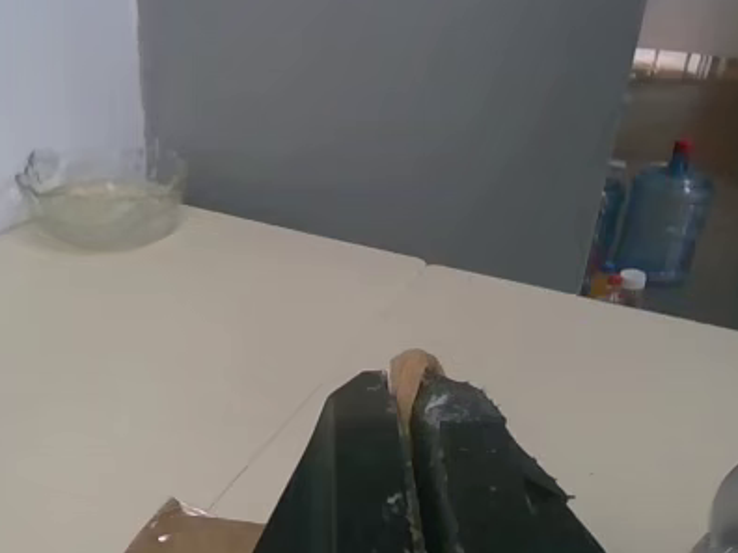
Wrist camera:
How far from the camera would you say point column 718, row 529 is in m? 0.215 m
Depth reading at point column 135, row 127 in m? 0.824 m
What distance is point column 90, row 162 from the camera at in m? 0.772 m
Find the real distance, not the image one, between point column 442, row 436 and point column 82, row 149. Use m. 0.774 m
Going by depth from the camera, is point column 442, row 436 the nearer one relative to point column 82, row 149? yep
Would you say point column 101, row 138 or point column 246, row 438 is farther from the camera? point column 101, row 138
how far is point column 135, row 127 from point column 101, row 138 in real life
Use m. 0.048 m
